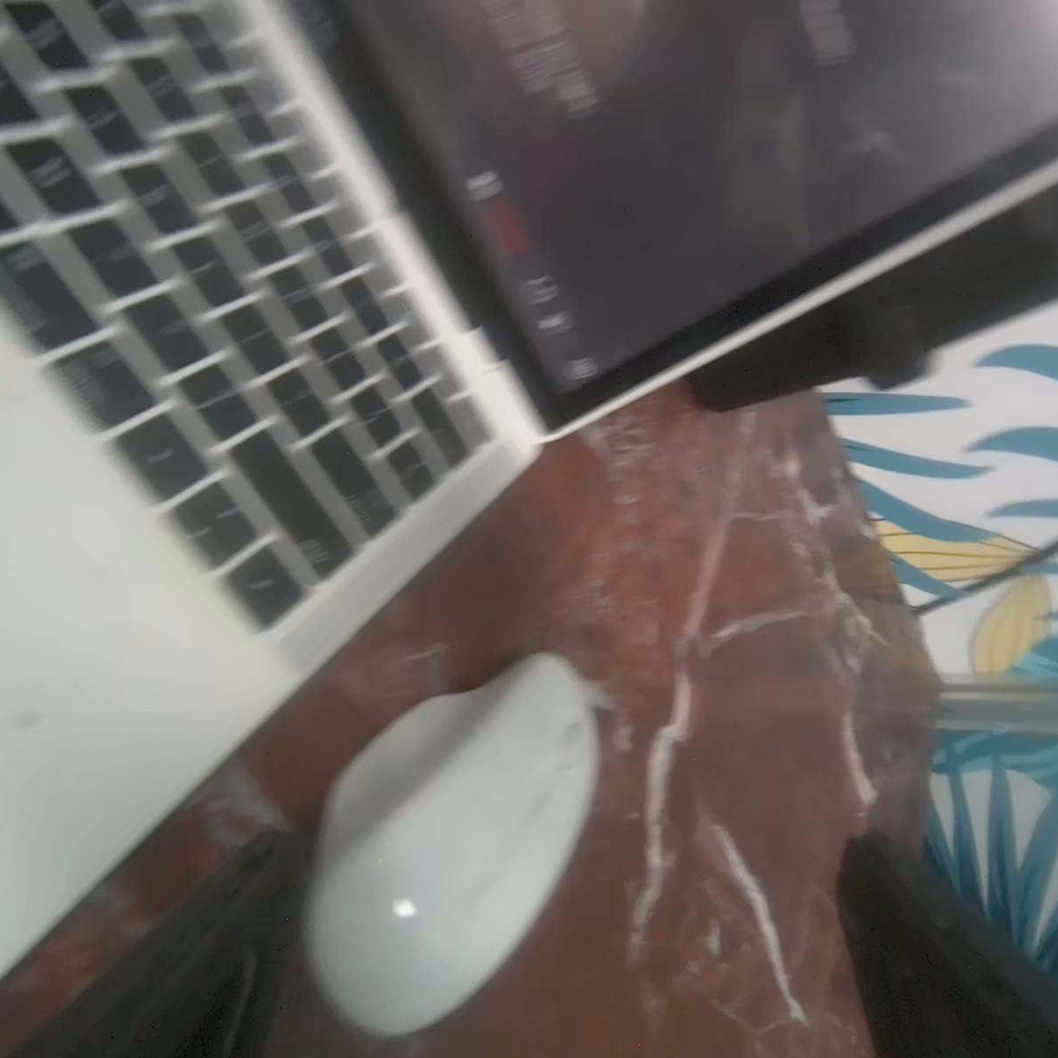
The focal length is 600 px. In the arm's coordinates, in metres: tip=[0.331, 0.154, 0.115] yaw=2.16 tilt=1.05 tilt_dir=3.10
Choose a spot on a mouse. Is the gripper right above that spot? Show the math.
Mouse: pixel (455, 813)
Spot straight below the gripper: (301, 803)
Error right in the image ≈ 0.032 m
Error up in the image ≈ -0.002 m
Image right, in the arm's axes = (cos(yaw), sin(yaw)) = (cos(2.16), sin(2.16)) = (-0.556, 0.831)
Image up, in the arm's axes = (-sin(yaw), cos(yaw)) = (-0.831, -0.556)
Move = error right × image right + error up × image up = 0.032 × (-0.556, 0.831) + (-0.002) × (-0.831, -0.556) = (-0.016, 0.028) m
New position = tip + move = (0.331, 0.154) + (-0.016, 0.028) = (0.315, 0.182) m
Length of the move = √((-0.016)² + 0.028²) = 0.032 m
Lined up (within 0.02 m)? 0.032 ≥ 0.02, so no
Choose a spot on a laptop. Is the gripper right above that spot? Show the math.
Laptop: pixel (190, 284)
Spot straight below the gripper: (301, 803)
Error right in the image ≈ -0.053 m
Error up in the image ≈ 0.123 m
Image right, in the arm's axes = (cos(yaw), sin(yaw)) = (cos(2.16), sin(2.16)) = (-0.556, 0.831)
Image up, in the arm's axes = (-sin(yaw), cos(yaw)) = (-0.831, -0.556)
Move = error right × image right + error up × image up = -0.053 × (-0.556, 0.831) + 0.123 × (-0.831, -0.556) = (-0.073, -0.112) m
New position = tip + move = (0.331, 0.154) + (-0.073, -0.112) = (0.258, 0.042) m
Length of the move = √((-0.073)² + (-0.112)²) = 0.134 m
Lined up (within 0.02 m)? 0.134 ≥ 0.02, so no
